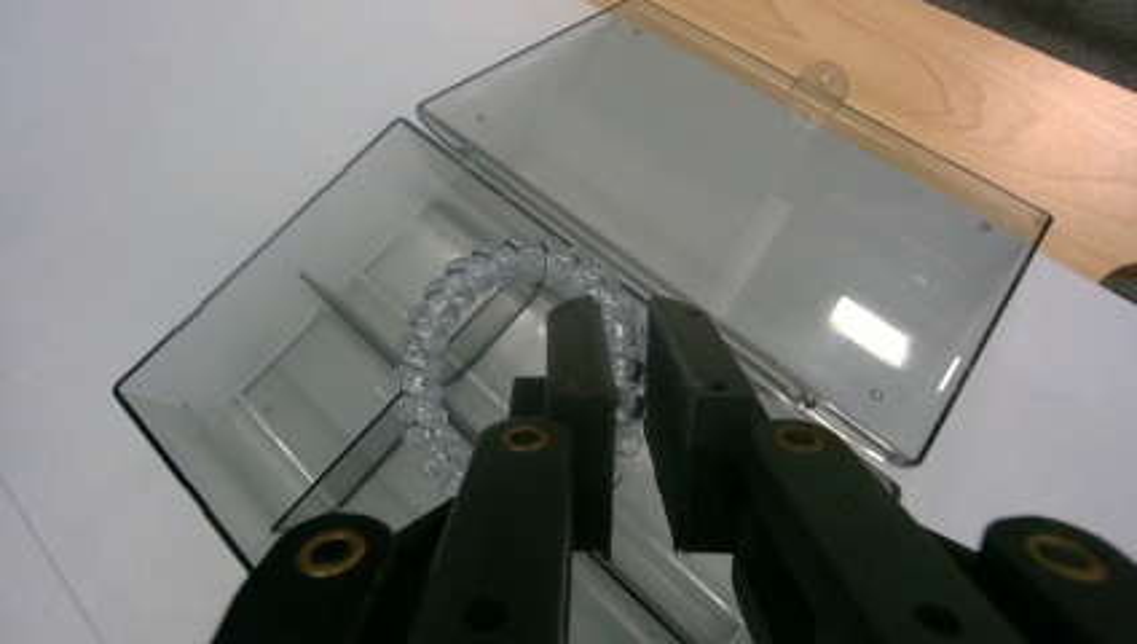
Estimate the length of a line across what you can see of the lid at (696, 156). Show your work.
Actual size ≈ 20.3 cm
Endpoints: (539, 46), (977, 355)
Size in the image = √((977 - 539)² + (355 - 46)²) = 536 px
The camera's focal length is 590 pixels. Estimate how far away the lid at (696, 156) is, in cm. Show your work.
Depth = focal length · actual size / size in the image = 590 · 20.3 / 536 = 22.3 cm
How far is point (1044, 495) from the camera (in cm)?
17.0
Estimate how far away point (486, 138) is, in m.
0.236
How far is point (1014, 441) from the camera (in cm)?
17.6
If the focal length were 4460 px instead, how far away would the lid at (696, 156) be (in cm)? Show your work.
Depth = focal length · actual size / size in the image = 4460 · 20.3 / 536 = 168.9 cm
